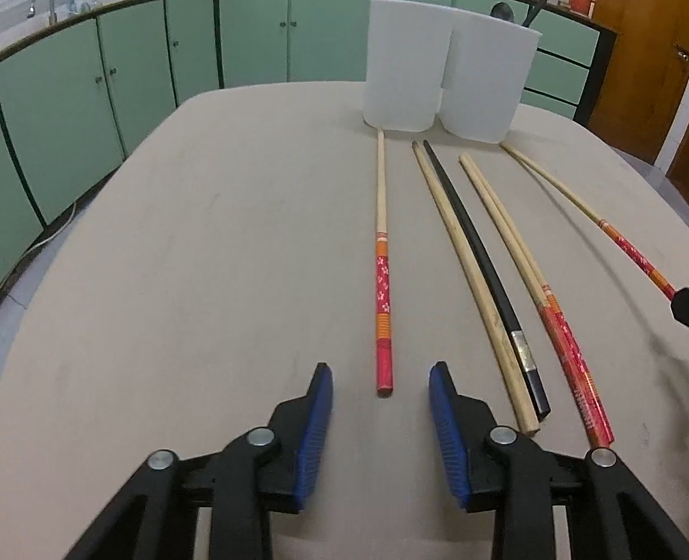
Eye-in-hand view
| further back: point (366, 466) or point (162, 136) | Point (162, 136). |
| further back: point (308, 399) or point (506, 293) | Point (506, 293). |
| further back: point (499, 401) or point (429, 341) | Point (429, 341). |
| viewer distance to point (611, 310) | 0.152 m. |
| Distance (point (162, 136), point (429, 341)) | 0.324 m. |
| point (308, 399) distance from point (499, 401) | 0.079 m. |
